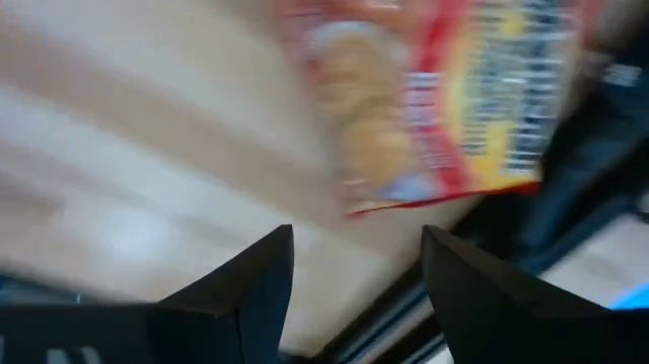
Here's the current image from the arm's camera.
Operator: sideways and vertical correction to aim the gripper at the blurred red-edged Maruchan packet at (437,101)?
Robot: 3.8 cm right and 3.9 cm up
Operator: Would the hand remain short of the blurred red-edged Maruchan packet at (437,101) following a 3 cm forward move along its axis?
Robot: yep
